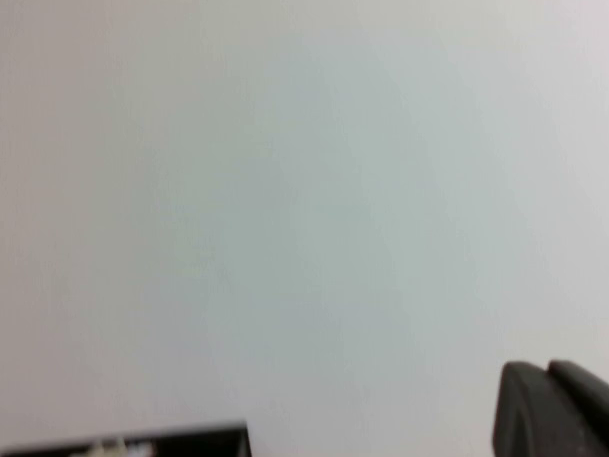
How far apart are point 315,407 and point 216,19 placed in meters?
0.361

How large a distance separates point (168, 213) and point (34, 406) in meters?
0.222

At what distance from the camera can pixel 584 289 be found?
1.756 ft

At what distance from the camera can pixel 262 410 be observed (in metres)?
0.555

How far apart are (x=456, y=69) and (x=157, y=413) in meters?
0.412

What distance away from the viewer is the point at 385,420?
55.1 centimetres

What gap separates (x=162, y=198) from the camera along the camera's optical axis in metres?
0.546

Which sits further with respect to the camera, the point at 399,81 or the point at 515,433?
the point at 399,81

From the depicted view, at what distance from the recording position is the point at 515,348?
54.1cm

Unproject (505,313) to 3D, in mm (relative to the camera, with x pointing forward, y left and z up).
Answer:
(540, -178, -76)

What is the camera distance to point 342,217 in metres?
0.541

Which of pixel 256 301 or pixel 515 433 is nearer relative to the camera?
pixel 515 433

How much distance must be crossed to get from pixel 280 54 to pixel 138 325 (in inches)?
10.91

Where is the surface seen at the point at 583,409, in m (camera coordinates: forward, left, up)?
(0.093, -0.043, -0.028)

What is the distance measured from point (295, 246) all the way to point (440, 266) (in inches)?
5.13

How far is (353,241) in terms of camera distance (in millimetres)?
542

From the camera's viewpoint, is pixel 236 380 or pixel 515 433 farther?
pixel 236 380

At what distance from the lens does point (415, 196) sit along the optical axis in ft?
1.765

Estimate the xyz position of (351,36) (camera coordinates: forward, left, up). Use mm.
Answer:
(536, -41, 169)

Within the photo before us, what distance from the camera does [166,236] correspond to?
0.547 meters

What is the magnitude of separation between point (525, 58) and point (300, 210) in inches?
9.22
